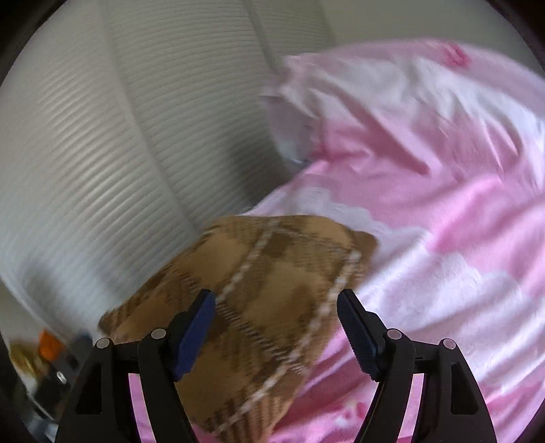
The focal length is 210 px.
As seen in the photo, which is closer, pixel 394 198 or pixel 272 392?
pixel 272 392

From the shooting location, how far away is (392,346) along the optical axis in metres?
0.062

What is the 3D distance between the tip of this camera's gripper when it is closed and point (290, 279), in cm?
4.4

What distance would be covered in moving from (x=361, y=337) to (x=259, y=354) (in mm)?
90

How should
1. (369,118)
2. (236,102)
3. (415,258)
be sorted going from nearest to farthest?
1. (415,258)
2. (369,118)
3. (236,102)

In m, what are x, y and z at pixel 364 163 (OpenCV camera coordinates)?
(0.155, -0.123, 0.332)

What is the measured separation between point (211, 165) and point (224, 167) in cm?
8.0

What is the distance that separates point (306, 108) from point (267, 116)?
0.598ft

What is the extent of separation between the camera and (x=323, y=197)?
0.872 feet

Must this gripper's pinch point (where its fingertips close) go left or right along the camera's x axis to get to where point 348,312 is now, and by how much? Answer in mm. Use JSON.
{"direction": "right", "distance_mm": 34}

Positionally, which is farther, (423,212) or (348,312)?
(423,212)

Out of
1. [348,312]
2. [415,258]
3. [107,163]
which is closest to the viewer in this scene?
[348,312]

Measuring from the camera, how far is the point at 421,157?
0.255 m

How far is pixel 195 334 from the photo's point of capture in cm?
8.0

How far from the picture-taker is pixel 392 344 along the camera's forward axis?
0.204 ft

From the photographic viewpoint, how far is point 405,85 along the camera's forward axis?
22.1 cm

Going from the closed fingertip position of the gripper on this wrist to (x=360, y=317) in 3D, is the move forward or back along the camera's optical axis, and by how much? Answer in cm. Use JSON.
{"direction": "back", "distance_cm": 4.7}

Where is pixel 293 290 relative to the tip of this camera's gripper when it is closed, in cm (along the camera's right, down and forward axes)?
(1.3, 1.0, 3.5)

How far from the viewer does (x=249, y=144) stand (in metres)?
1.092

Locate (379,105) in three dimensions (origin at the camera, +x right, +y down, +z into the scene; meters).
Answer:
(0.163, -0.202, 0.256)

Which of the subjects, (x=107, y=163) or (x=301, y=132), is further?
(x=107, y=163)

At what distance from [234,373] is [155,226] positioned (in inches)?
34.26

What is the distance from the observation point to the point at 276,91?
406 mm

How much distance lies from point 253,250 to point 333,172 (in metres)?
0.225

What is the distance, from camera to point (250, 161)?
1.131 meters

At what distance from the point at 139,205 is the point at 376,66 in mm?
920

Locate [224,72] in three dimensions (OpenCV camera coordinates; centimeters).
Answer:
(-26.7, -84.2, 83.3)
